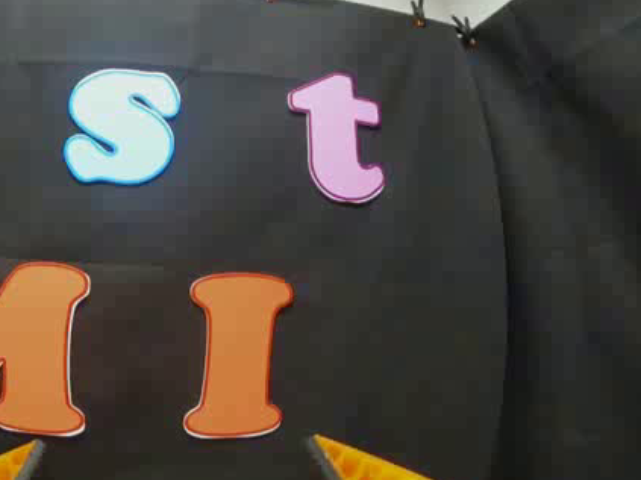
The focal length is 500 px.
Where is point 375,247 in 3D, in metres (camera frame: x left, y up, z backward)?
(-0.098, -0.015, -0.874)

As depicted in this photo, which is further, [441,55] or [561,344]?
[441,55]

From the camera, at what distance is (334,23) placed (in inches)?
38.61

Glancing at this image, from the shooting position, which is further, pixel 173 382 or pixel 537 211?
pixel 537 211

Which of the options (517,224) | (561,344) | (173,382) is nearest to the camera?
(173,382)

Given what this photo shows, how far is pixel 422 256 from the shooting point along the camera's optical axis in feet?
2.96

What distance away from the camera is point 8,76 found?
2.385 feet

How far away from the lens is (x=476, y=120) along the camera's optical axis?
102.1 cm

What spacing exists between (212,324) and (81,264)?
0.23 meters

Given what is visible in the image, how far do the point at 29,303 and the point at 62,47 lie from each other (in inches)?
21.76

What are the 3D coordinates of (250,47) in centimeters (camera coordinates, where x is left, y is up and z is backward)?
(11.6, 42.9, -89.7)

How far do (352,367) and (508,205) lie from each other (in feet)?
1.58

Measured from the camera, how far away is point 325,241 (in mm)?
845

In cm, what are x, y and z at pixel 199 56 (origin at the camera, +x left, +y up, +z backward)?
(20.9, 39.7, -85.7)

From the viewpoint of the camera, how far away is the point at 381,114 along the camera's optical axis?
3.119 feet

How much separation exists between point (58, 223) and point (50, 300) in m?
0.14

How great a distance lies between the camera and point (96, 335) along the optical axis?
2.240 ft

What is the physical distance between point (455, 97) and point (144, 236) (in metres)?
0.73

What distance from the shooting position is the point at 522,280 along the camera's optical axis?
92.5 cm

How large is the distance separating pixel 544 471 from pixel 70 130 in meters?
1.12

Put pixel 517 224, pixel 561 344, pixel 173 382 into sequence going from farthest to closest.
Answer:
pixel 517 224 > pixel 561 344 > pixel 173 382

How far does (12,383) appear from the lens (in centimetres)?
61.8
